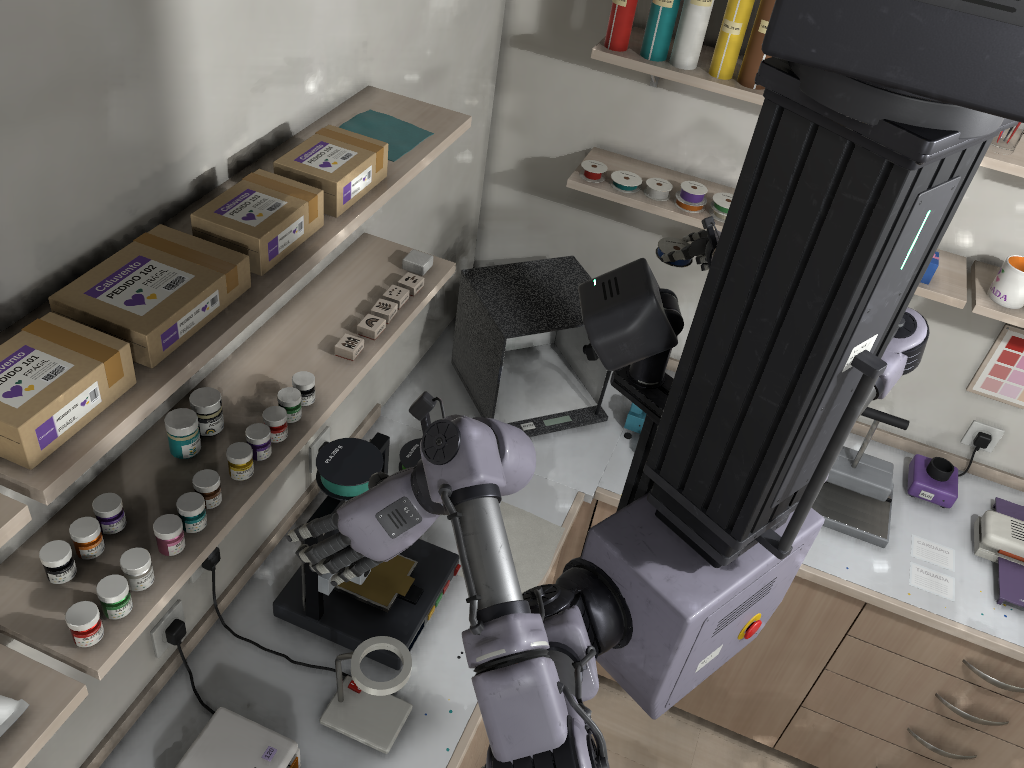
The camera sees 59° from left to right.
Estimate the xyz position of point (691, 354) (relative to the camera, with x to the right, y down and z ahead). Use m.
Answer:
(0.196, -0.032, 0.988)

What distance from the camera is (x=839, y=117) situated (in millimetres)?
748

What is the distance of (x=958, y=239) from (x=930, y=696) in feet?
3.826

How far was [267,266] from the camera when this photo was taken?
1.236 m

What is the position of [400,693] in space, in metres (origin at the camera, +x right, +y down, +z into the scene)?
(-0.225, 0.625, 1.828)

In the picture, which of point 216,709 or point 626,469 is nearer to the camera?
point 216,709

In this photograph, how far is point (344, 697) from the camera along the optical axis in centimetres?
178.6

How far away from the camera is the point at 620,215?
2.521 m

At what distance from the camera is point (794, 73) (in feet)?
2.535

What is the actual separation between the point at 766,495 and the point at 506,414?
4.944 ft

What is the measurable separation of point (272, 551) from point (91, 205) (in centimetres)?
108.4

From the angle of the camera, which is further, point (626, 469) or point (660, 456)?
point (626, 469)

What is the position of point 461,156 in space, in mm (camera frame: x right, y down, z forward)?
(-133, -598, 2377)

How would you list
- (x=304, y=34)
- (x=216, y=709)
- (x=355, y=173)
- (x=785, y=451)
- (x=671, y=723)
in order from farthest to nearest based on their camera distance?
(x=671, y=723)
(x=216, y=709)
(x=304, y=34)
(x=355, y=173)
(x=785, y=451)

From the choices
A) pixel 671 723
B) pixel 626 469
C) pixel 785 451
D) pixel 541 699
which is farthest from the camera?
pixel 671 723

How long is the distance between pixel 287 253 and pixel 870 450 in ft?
6.279

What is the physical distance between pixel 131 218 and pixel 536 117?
56.49 inches

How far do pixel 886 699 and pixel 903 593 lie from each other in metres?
0.386

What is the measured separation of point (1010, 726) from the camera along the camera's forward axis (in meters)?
2.290

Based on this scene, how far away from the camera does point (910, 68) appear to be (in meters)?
0.677

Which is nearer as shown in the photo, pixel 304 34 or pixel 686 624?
pixel 686 624

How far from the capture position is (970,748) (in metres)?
2.389

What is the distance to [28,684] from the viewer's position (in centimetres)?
109.8
